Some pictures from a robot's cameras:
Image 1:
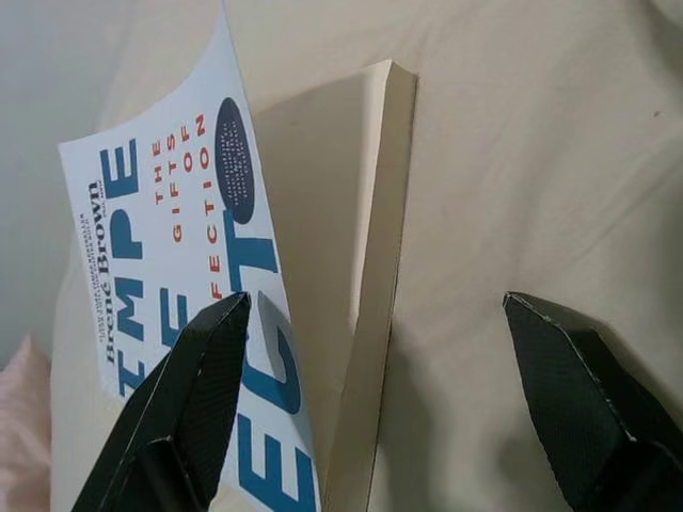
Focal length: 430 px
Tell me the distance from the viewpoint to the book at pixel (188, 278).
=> ~16.3 centimetres.
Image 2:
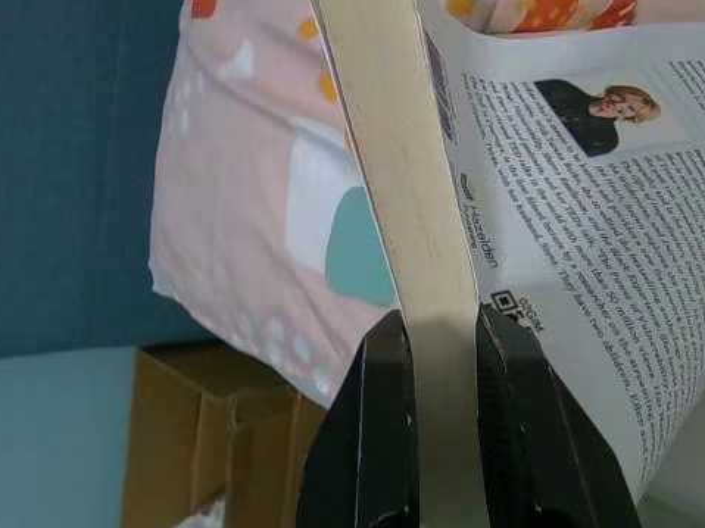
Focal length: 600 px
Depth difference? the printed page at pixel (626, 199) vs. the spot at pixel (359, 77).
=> ~3.7 centimetres.
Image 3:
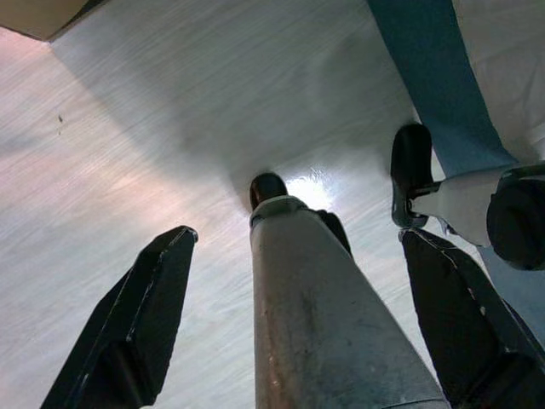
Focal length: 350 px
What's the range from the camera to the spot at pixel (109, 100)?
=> ~56.1 centimetres.
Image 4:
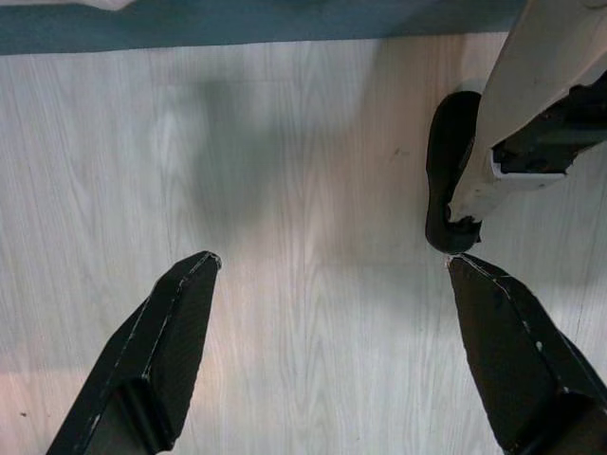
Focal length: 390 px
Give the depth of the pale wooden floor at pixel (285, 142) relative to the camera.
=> ~52.3 centimetres.
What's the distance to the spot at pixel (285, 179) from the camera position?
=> ~53.3 centimetres.
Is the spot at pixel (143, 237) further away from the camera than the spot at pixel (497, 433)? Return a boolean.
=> True
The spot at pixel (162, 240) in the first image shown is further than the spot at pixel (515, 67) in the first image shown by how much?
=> ~6.6 centimetres.
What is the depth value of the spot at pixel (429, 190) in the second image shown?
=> ~10.4 centimetres.
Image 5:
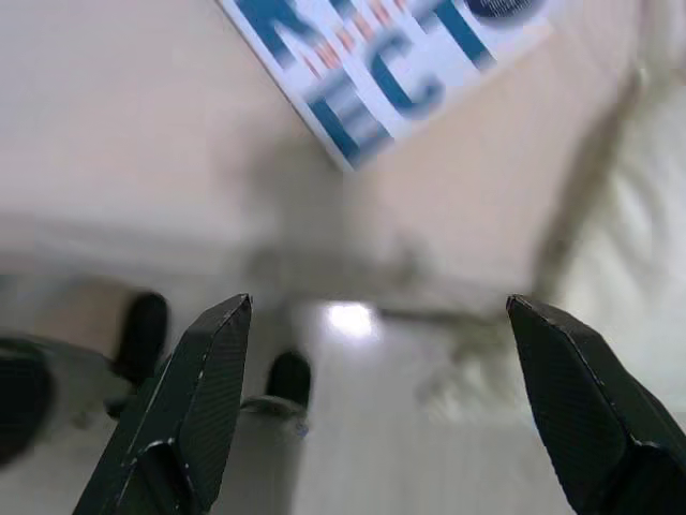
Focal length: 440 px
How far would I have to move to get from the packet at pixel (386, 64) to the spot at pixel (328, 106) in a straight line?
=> ~3.7 centimetres.
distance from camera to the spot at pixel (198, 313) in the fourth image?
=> ~9.0 centimetres.
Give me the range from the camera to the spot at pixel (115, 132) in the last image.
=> ~22.5 centimetres.
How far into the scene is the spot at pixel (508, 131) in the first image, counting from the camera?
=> ~11.1 centimetres.
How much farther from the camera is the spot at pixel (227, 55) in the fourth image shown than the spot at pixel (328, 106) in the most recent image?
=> 26.8 centimetres.
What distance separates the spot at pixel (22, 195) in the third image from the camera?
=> ~58.2 centimetres.
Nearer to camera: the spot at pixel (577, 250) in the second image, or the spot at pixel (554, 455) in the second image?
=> The spot at pixel (554, 455) in the second image.
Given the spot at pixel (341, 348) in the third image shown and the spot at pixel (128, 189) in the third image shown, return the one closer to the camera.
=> The spot at pixel (341, 348) in the third image shown.
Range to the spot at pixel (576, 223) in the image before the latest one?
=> ~50.8 centimetres.
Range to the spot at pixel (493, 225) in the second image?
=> ~12.8 centimetres.
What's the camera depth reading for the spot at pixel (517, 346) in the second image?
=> ~8.7 centimetres.
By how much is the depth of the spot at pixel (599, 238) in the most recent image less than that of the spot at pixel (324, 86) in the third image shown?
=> 35.0 centimetres.
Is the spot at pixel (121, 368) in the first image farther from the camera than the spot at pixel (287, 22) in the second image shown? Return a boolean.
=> False
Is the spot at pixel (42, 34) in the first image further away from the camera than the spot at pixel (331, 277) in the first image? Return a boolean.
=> True
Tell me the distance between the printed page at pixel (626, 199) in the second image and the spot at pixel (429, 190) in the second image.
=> ~6.7 centimetres.
